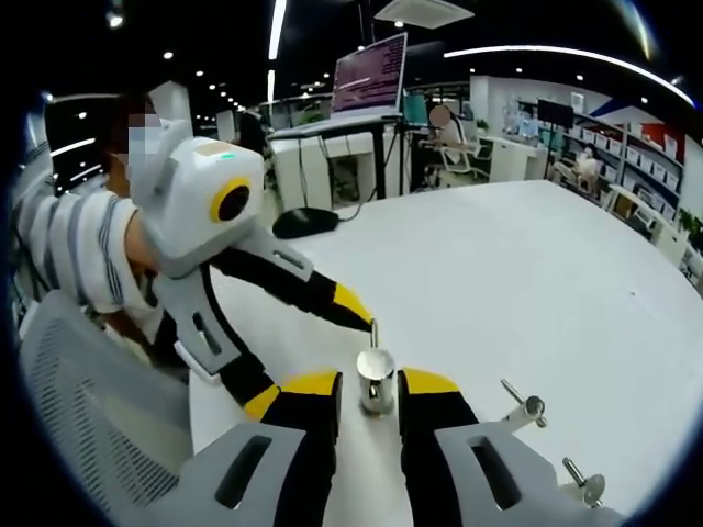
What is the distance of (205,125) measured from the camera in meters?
3.376

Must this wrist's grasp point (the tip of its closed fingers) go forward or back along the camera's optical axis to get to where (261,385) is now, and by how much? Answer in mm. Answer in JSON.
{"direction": "back", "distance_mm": 21}

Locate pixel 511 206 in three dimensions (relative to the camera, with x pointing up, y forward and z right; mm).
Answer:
(140, 439, 337)

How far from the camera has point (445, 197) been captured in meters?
0.478

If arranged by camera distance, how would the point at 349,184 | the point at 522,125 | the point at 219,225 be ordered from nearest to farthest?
the point at 219,225, the point at 349,184, the point at 522,125

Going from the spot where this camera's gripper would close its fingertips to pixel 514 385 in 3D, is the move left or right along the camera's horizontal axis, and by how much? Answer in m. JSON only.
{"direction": "right", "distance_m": 0.120}

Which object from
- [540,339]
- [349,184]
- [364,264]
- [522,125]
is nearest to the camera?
[540,339]

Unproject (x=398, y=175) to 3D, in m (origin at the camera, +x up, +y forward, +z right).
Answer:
(0.800, 1.873, 0.303)

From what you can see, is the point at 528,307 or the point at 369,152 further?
the point at 369,152

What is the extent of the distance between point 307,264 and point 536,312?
0.241 metres

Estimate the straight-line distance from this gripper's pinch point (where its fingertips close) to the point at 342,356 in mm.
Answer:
66

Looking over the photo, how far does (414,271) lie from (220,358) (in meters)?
0.226

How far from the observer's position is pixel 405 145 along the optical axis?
182.1cm

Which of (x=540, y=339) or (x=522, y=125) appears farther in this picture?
(x=522, y=125)

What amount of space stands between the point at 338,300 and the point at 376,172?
0.667 meters

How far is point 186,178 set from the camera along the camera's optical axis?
7.6cm

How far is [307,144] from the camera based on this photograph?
1.557 metres

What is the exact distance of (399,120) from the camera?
44.3 cm

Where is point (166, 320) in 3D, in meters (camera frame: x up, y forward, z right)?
(-0.029, 0.092, -0.109)

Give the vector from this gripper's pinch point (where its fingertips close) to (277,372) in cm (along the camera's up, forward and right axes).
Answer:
(-2.6, 4.7, -7.6)

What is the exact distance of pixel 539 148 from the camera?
8.173ft

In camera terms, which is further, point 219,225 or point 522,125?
point 522,125

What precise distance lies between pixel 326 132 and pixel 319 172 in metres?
1.403

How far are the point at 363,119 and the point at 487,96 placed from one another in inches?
217.26

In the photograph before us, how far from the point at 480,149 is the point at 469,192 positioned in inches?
125.87

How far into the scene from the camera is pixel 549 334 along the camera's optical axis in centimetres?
17.5

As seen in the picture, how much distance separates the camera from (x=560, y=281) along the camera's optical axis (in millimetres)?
234
